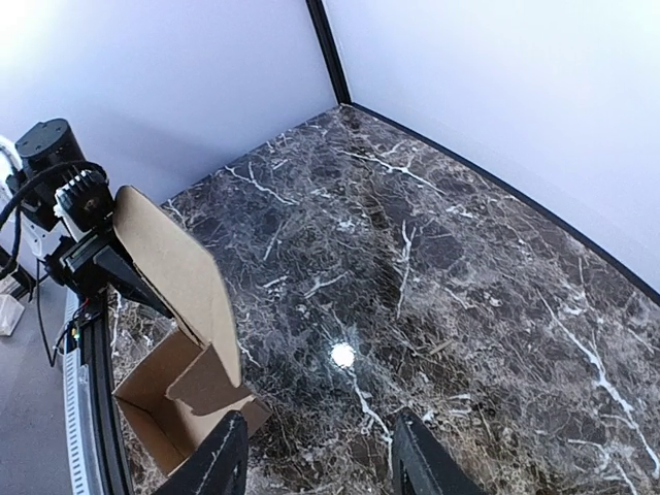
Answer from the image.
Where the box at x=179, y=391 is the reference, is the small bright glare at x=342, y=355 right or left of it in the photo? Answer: right
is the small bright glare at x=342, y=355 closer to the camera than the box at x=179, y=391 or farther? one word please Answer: farther
